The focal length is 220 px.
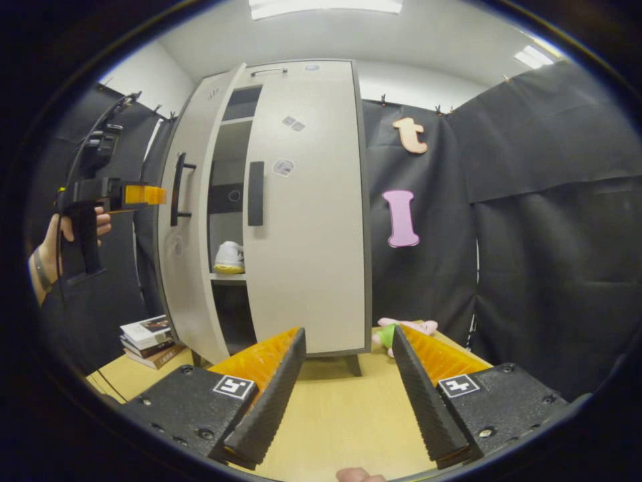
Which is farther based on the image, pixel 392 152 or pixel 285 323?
pixel 392 152

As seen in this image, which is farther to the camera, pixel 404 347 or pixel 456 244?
pixel 456 244

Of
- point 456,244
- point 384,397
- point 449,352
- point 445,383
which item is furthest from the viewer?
point 456,244

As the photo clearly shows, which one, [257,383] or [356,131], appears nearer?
[257,383]

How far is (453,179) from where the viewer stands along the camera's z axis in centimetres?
96.1

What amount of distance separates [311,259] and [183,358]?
0.589 m

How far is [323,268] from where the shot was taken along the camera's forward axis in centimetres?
42.4

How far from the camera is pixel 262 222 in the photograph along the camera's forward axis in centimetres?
39.3

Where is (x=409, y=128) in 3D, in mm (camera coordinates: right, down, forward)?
(484, -736, 992)

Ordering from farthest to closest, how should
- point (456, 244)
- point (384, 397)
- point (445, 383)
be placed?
point (456, 244)
point (384, 397)
point (445, 383)

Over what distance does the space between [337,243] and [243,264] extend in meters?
0.218

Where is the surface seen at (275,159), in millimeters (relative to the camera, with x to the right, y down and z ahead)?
(-97, -188, 405)

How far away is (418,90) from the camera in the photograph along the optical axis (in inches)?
40.22

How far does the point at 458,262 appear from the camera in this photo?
0.941m

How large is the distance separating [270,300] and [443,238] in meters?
0.908

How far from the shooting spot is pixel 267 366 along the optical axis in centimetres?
9.1

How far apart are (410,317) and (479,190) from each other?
83.8 centimetres

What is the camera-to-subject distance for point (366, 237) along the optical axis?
1.443ft

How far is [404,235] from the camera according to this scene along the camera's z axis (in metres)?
0.928

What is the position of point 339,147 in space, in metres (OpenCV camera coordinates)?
(0.035, -0.231, 0.427)

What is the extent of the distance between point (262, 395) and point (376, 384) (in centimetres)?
48.7

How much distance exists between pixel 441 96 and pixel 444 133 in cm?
45.6

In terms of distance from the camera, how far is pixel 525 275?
0.600 m
